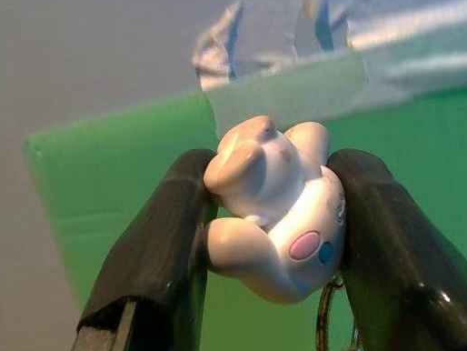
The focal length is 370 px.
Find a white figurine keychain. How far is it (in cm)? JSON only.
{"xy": [273, 222], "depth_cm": 7.7}
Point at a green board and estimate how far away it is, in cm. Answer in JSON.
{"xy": [111, 180], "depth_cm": 15.5}
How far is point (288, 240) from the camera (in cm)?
7.4
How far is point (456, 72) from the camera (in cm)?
12.1
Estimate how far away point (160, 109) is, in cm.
14.6
